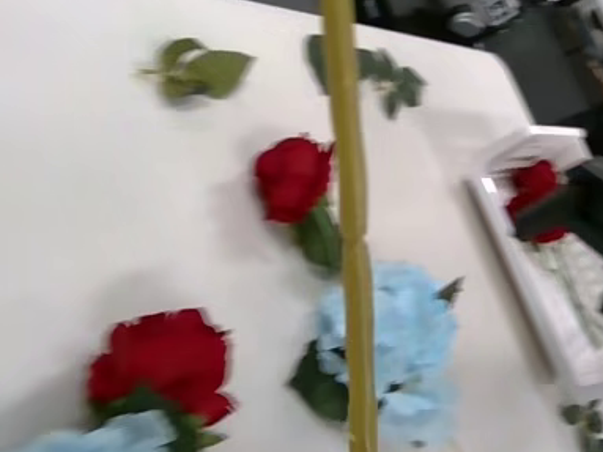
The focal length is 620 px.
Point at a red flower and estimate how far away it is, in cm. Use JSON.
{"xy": [184, 359], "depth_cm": 35.0}
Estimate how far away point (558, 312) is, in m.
0.922
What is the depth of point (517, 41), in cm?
424.1
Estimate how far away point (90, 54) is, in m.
0.480
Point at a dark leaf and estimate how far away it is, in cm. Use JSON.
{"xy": [326, 397], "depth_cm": 49.9}
